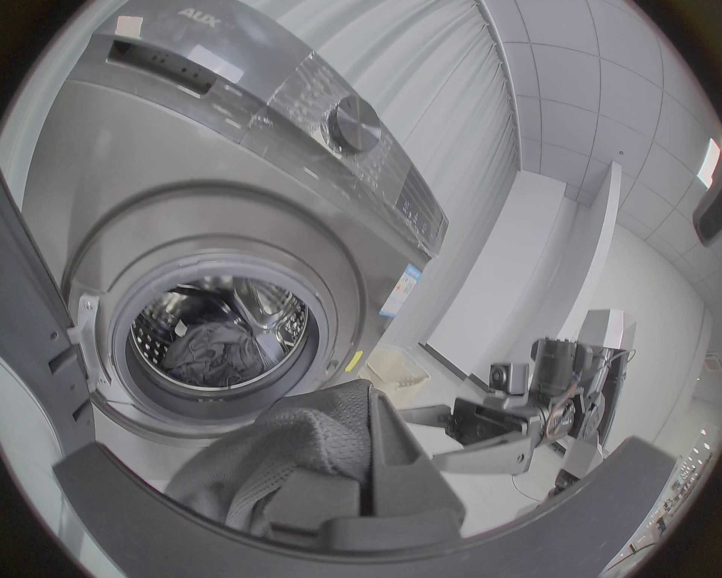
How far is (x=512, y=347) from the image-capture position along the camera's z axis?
1972 millimetres

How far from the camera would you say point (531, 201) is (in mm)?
1918

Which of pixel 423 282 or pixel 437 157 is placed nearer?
pixel 437 157

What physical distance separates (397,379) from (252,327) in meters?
0.81

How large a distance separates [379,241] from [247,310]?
0.45 metres

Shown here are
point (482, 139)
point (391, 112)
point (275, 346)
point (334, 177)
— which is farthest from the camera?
point (482, 139)

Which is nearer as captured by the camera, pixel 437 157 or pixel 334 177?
pixel 334 177

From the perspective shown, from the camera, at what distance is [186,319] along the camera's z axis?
1.284 feet

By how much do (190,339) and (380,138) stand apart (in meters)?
0.51

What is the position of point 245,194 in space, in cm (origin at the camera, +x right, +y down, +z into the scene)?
(-10.8, -8.8, 15.7)

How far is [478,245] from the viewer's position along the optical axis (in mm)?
1998

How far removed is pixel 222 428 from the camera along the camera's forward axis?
0.858ft

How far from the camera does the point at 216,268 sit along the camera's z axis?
0.549ft

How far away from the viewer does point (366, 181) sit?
0.689 ft

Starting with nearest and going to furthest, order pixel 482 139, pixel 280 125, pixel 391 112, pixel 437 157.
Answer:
pixel 280 125
pixel 391 112
pixel 437 157
pixel 482 139

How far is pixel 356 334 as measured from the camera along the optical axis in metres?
0.38

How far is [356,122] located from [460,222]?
1655 mm

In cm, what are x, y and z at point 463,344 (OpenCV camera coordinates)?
(125.1, 69.3, 215.9)

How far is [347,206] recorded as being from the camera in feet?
0.73

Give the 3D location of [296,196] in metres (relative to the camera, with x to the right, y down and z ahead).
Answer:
(-0.064, -0.092, 0.181)

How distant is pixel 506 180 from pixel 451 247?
1396 mm

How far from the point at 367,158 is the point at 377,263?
0.509 ft

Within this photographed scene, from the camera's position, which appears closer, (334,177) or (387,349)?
(334,177)
